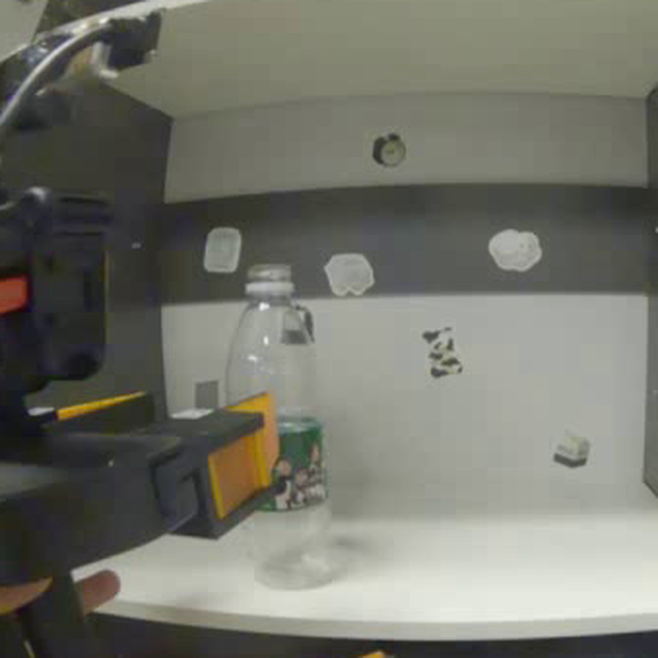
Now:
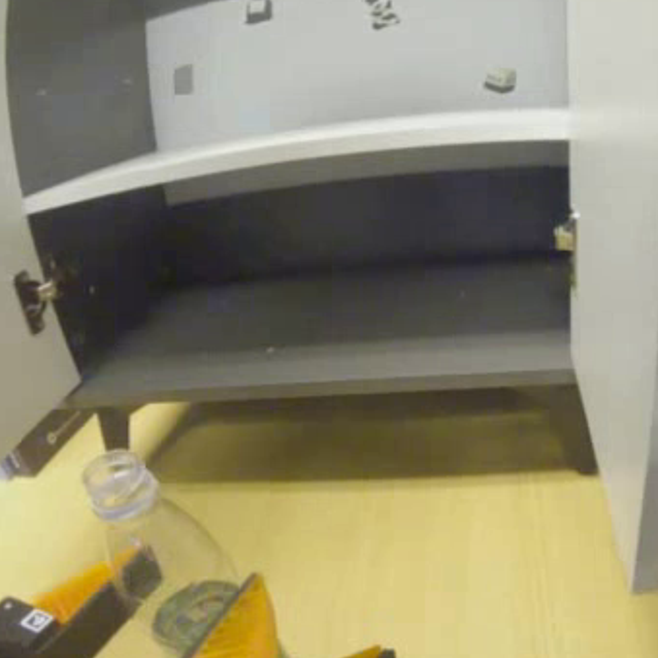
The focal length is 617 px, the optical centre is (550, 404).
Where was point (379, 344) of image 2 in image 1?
out of view
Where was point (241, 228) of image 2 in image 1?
hidden
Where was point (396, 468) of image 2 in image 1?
out of view
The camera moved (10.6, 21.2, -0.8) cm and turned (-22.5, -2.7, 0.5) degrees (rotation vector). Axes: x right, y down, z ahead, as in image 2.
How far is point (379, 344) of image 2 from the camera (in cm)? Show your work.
Match in image 1: out of view, so can't triangulate
Depth ≈ 51.3 cm
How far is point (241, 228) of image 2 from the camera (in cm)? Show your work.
Match in image 1: hidden, so can't triangulate
Depth ≈ 63.1 cm
